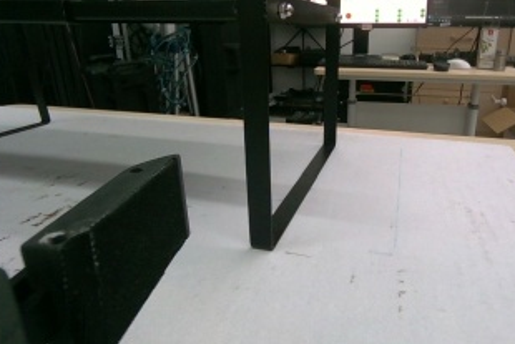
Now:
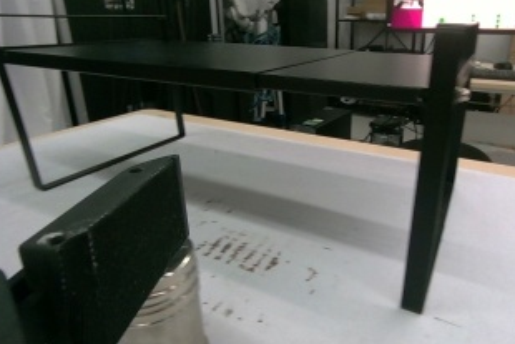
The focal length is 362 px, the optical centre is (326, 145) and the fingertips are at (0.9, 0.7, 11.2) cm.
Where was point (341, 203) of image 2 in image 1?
[213, 167]
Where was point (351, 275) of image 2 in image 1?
[206, 225]
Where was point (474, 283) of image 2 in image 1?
[334, 220]
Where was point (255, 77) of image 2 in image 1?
[64, 4]
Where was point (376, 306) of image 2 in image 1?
[225, 249]
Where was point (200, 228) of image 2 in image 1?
[38, 201]
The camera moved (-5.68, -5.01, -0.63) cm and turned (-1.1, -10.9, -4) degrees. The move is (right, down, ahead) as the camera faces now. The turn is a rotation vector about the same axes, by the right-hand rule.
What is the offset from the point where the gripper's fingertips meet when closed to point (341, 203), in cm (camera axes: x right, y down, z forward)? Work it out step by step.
Match in image 1: (213, 167)
Lens distortion: small
Without the rotation = (213, 167) rotated by (1.1, 10.9, 4) degrees = (284, 154)
Shift in x = 284 - 341 = -57 px
Pixels from centre = 284 - 326 = -42 px
Depth = (focal length * move right - pixels from centre * move ahead) / shift = (362 * (-5.68) - (-42) * (-0.63)) / (-57) = (-2056.16 - 26.46) / (-57) = -2082.62 / (-57) = 36.5 cm
Right of the camera = (x - centre x) * depth / focal length = (341 - 326) * 36.5 / 362 = 1.5 cm
Down from the camera = (y - centre y) * depth / focal length = (203 - 145) * 36.5 / 362 = 5.8 cm
From the fingertips = (right, down, depth) - fingertips = (1.5, 5.8, 36.5) - (0.9, 0.7, 11.2) = (0.6, 5.1, 25.3) cm
Would the fingertips close on that exact spot? no
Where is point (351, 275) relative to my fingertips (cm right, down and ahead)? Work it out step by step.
Match in image 1: (206, 225)
Lens distortion: small
Without the rotation = (206, 225) rotated by (1.1, 10.9, 4) degrees = (274, 209)
Shift in x = 274 - 351 = -77 px
Pixels from centre = 274 - 326 = -52 px
Depth = (focal length * move right - pixels from centre * move ahead) / shift = (362 * (-5.68) - (-52) * (-0.63)) / (-77) = (-2056.16 - 32.76) / (-77) = -2088.92 / (-77) = 27.1 cm
Right of the camera = (x - centre x) * depth / focal length = (351 - 326) * 27.1 / 362 = 1.9 cm
Down from the camera = (y - centre y) * depth / focal length = (275 - 145) * 27.1 / 362 = 9.7 cm
From the fingertips = (right, down, depth) - fingertips = (1.9, 9.7, 27.1) - (0.9, 0.7, 11.2) = (1.0, 9.0, 15.9) cm
Would the fingertips close on that exact spot? no
